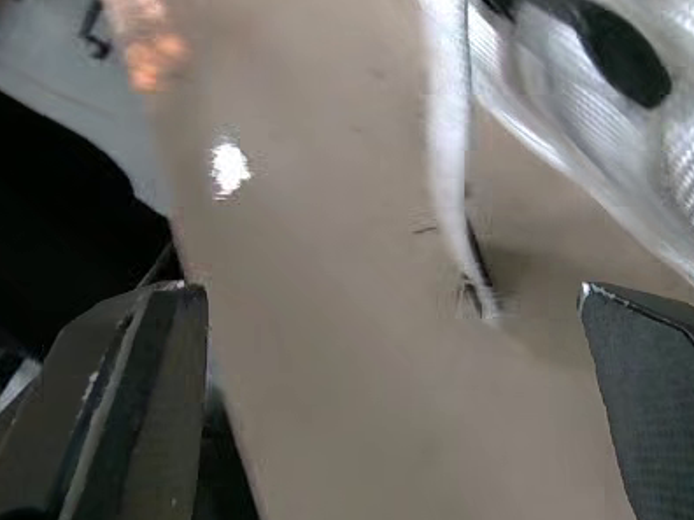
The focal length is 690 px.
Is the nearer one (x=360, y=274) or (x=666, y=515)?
(x=666, y=515)

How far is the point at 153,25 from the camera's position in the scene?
28.6 cm

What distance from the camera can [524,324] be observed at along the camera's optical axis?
146 millimetres

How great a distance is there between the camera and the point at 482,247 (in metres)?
0.159

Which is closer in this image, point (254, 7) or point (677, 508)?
point (677, 508)

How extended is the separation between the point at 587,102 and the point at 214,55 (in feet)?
0.606

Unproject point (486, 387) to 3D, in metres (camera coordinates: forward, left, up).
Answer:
(0.145, -0.029, -0.027)

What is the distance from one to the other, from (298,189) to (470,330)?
0.074 meters

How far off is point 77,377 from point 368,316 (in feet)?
0.350

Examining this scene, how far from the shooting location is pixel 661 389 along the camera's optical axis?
0.270ft

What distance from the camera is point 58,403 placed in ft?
0.210

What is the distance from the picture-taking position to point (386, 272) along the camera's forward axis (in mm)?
172

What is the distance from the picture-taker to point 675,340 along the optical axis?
0.259ft

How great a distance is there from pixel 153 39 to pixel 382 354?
18.9 centimetres

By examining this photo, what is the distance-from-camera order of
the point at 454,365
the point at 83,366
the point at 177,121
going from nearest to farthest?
1. the point at 83,366
2. the point at 454,365
3. the point at 177,121

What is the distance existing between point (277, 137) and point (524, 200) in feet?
0.295

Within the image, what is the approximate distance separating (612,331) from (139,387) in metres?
0.064

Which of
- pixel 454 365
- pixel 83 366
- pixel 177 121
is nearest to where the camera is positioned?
pixel 83 366

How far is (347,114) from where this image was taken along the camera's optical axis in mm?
203

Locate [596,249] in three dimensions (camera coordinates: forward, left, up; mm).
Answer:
(144, -52, 2)

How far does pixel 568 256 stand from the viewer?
0.483ft

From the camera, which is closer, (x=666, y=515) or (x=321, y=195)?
(x=666, y=515)

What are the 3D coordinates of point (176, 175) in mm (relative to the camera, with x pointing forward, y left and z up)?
(235, 60, 29)
